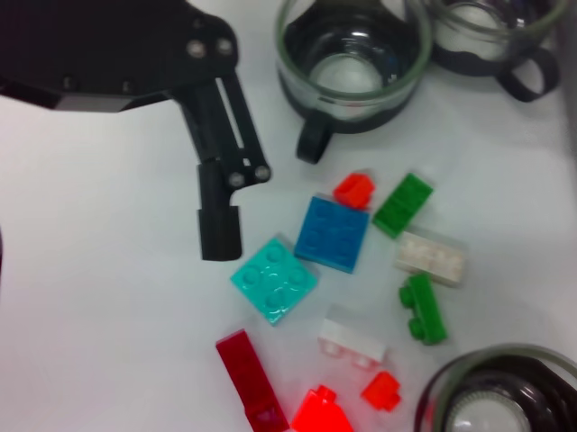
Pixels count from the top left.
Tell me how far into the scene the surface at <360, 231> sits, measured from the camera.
About 27 centimetres

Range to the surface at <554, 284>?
About 27 centimetres

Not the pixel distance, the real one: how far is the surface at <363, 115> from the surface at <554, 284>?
About 13 centimetres

